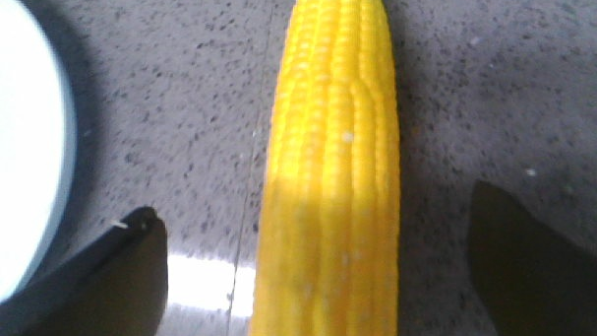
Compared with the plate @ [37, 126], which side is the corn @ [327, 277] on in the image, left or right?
right
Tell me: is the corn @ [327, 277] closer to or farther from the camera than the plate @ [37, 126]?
closer
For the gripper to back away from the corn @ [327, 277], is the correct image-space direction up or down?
up
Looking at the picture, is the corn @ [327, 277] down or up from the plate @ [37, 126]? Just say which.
down
